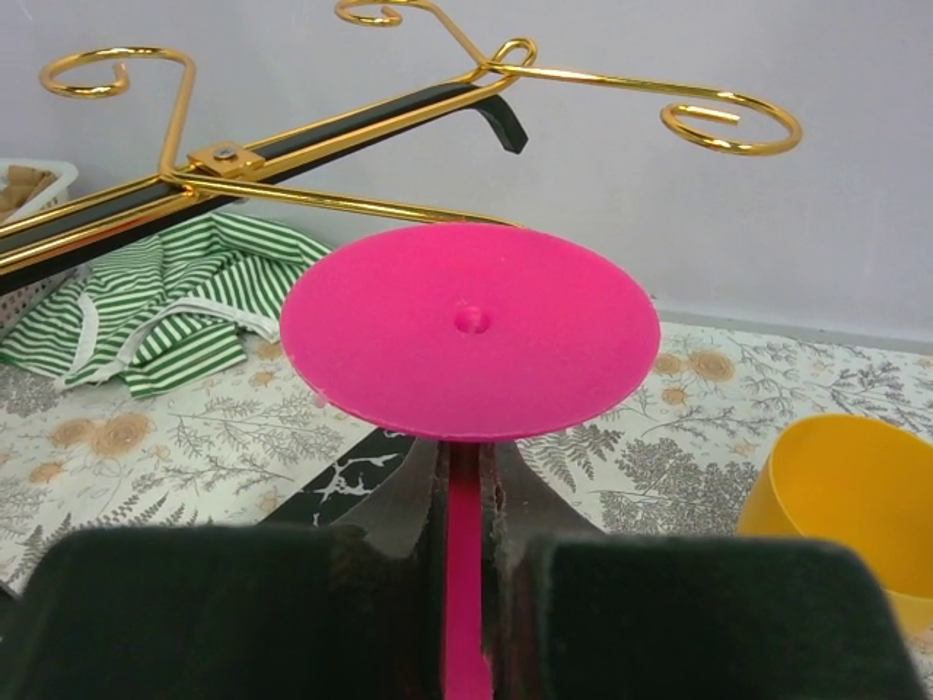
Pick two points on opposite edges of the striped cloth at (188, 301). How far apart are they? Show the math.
Real span ≈ 28.8 cm
Opposite edges: (28, 369), (322, 245)
Apparent span = √((322 − 28)² + (369 − 245)²) = 319 px
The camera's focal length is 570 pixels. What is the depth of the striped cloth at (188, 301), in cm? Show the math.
Depth = focal length × real span ÷ apparent span = 570 × 28.8 ÷ 319 = 51.5 cm
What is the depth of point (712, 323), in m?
0.554
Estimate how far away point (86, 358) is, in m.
0.509
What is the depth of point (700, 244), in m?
0.529
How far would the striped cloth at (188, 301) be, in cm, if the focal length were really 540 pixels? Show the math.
Depth = focal length × real span ÷ apparent span = 540 × 28.8 ÷ 319 = 48.8 cm
